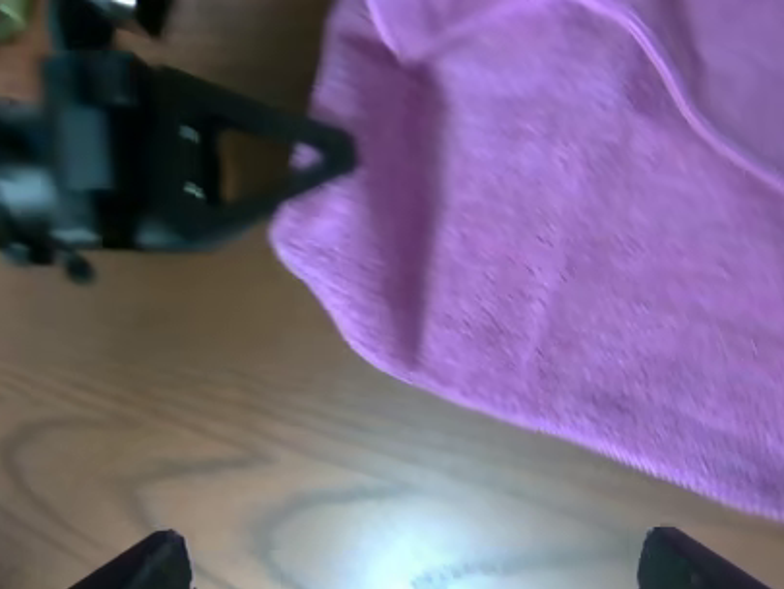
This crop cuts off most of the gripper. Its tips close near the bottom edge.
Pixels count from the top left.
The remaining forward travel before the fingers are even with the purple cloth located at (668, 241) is 17.9 cm.
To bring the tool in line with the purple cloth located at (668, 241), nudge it right.
